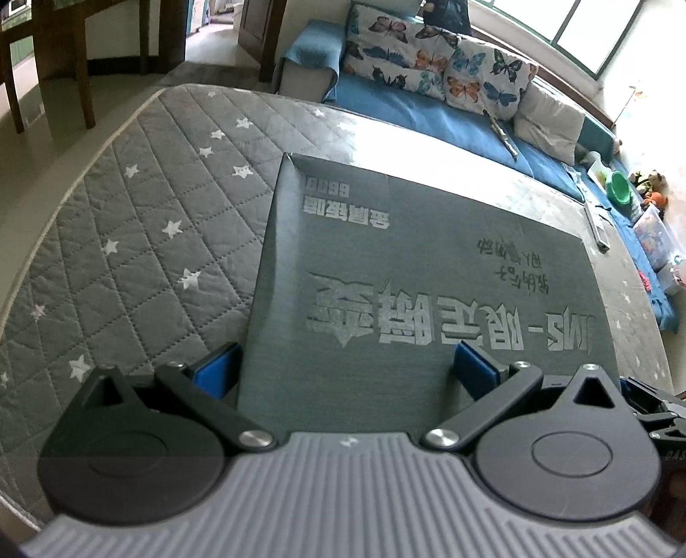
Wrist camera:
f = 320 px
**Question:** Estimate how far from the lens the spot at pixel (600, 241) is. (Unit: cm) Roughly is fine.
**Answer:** 59

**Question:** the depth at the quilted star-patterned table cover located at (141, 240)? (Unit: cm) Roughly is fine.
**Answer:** 30

